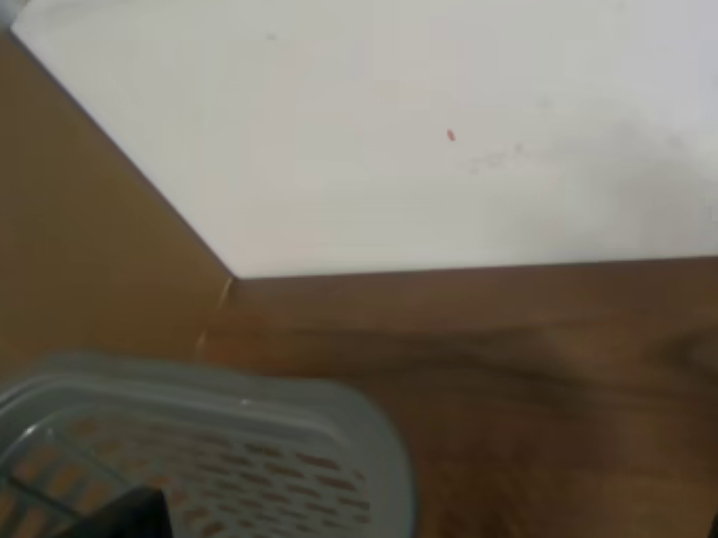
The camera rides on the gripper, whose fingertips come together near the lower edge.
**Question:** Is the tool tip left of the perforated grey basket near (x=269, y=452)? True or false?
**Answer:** false

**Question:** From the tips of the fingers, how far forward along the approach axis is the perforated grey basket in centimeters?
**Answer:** 20.6

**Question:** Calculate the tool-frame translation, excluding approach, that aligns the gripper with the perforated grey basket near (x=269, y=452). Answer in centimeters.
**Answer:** left 8.5 / down 16.0

